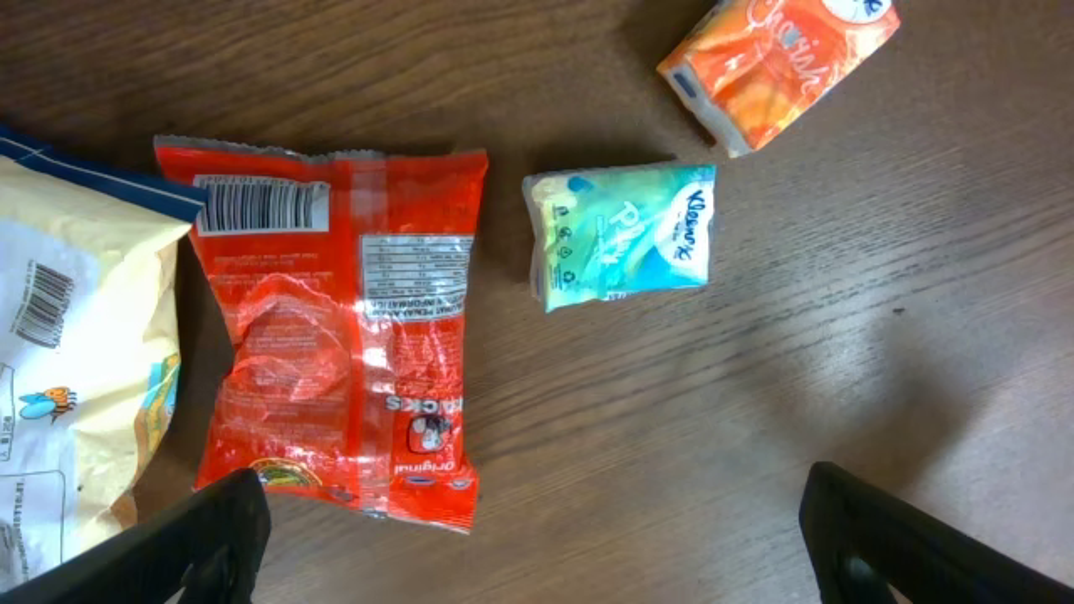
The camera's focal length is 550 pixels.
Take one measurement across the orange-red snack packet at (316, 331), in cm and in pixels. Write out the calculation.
Real size ≈ 13.5 cm
Edge pixels: (312, 496), (321, 156)
Apparent size = sqrt((321 - 312)^2 + (496 - 156)^2) = 340 px
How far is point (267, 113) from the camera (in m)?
0.206
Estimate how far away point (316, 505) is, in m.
0.253
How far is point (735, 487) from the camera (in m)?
0.294
